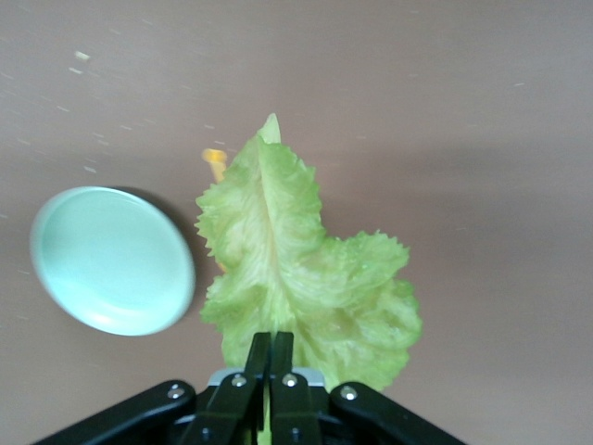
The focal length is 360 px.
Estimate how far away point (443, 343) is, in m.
0.456
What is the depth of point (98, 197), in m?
0.418
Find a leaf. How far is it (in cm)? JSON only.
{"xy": [302, 279], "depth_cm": 17.1}
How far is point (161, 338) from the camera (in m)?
0.497
